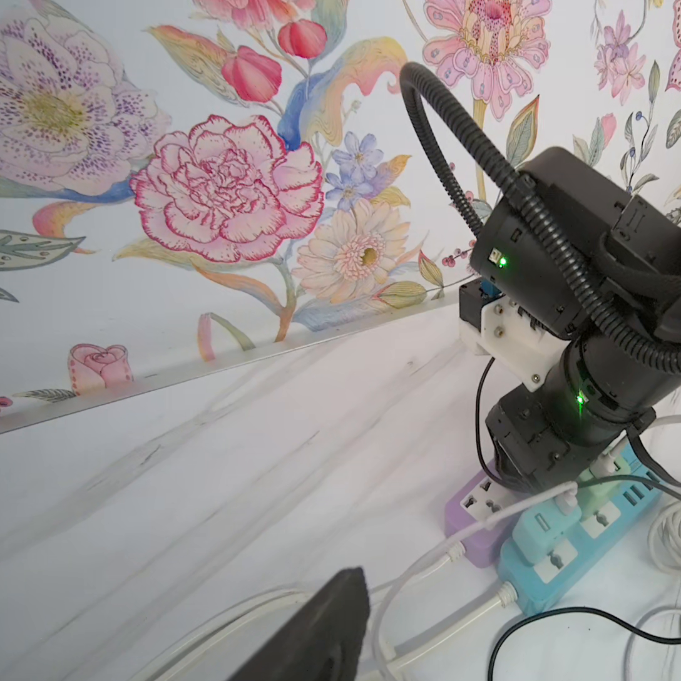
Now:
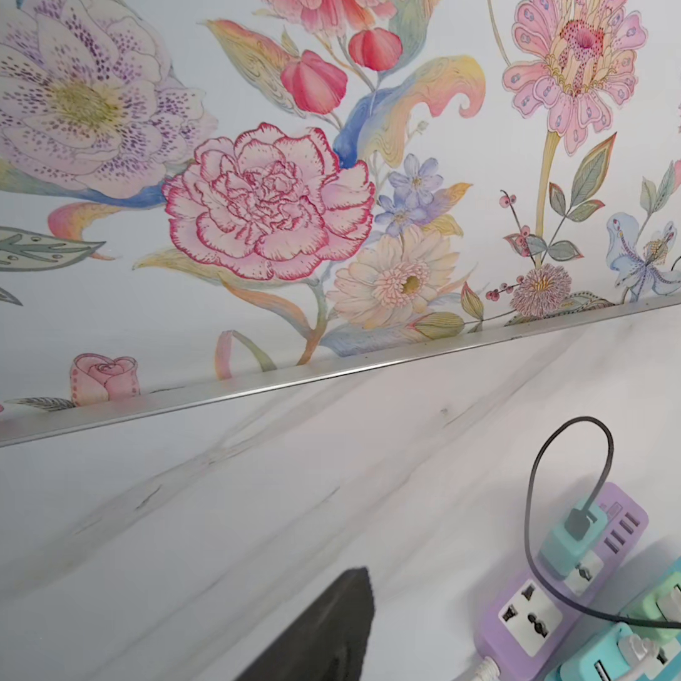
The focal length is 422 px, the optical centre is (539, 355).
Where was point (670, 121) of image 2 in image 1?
[588, 79]
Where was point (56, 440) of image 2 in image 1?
[63, 420]
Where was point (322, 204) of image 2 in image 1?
[275, 186]
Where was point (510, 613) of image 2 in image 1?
[470, 501]
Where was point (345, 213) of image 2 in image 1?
[298, 192]
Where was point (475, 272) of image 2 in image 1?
[428, 240]
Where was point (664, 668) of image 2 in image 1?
[605, 529]
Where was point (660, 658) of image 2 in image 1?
[601, 520]
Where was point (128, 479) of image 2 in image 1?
[131, 443]
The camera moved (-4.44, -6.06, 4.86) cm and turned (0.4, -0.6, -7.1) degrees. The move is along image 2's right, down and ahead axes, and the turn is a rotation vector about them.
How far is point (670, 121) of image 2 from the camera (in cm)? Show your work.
Same point in image 1: (588, 79)
Lens distortion: small, but non-square pixels can throw off triangulation
Depth by eye ≈ 49.5 cm
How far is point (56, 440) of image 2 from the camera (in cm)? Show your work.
Same point in image 1: (63, 420)
Lens distortion: small
Without the rotation = (63, 420) rotated by (-0.4, 0.6, 7.1) degrees = (68, 364)
Parallax in y = 364 - 440 = -76 px
Pixels from centre = 364 - 355 = 9 px
Depth = (focal length * move down - pixels from centre * move ahead) / parallax = (422 * (-6.06) - 9 * 4.86) / (-76) = (-2557.32 - 43.74) / (-76) = -2601.06 / (-76) = 34.2 cm
